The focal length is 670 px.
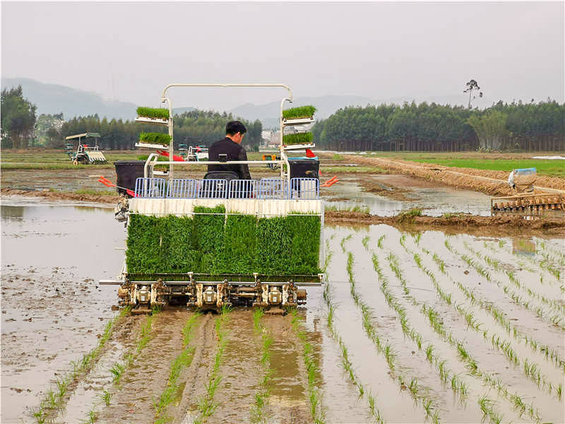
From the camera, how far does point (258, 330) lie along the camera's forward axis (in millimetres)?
8445

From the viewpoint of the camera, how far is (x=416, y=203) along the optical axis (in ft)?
90.0

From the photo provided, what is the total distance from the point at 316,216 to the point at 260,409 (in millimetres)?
3835

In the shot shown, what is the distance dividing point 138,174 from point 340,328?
12.5 ft

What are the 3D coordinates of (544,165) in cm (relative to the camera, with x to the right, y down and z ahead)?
(2265, -406, 5800)

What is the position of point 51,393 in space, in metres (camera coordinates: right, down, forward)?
(-2.11, 1.66, 6.12)

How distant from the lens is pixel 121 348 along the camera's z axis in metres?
7.63

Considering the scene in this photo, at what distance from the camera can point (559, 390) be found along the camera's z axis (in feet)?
21.1

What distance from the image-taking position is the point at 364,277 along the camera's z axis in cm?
1234

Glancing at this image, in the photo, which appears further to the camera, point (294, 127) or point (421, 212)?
point (421, 212)

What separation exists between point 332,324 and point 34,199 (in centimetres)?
2232

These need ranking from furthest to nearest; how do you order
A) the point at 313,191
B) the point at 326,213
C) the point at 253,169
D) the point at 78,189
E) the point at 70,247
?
the point at 253,169 > the point at 78,189 > the point at 326,213 > the point at 70,247 > the point at 313,191

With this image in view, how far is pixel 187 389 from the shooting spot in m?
6.20

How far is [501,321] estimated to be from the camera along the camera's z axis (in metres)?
9.13

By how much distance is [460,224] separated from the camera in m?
20.3

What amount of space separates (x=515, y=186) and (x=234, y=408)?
63.9 feet

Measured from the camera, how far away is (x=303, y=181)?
31.7ft

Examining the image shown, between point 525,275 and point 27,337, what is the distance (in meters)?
8.81

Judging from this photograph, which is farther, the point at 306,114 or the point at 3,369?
the point at 306,114

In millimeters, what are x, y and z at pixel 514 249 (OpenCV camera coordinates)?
(5469, 874, 15797)

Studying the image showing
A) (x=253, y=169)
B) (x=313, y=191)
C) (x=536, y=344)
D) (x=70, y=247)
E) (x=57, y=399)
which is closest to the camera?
(x=57, y=399)

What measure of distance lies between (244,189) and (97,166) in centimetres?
5067

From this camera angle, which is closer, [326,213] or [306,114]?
[306,114]
